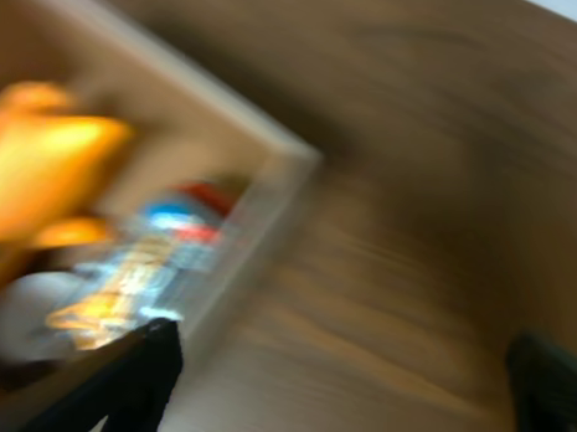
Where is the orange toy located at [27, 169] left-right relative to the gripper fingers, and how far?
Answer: 0.165 m to the left
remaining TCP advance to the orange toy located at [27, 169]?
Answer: ~0.126 m
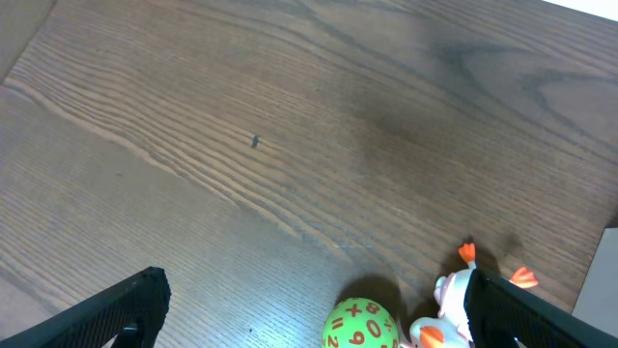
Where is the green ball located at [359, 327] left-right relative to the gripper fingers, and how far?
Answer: 0.039 m to the right
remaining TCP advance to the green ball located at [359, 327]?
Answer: ~0.101 m
